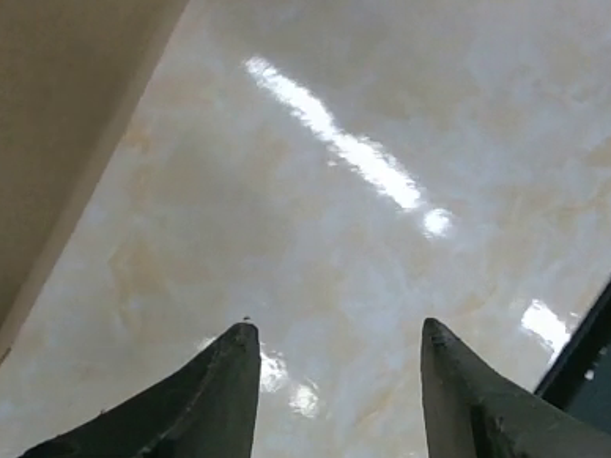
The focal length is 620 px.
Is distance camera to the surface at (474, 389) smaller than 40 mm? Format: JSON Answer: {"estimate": false}
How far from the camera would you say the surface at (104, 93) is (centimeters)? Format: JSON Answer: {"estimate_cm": 12.8}
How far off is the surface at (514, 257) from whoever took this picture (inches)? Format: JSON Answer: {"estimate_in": 10.8}
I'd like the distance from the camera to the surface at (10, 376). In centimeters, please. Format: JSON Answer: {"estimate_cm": 21.2}
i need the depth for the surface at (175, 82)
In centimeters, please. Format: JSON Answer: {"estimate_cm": 22.4}
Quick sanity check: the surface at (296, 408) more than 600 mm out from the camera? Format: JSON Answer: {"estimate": false}
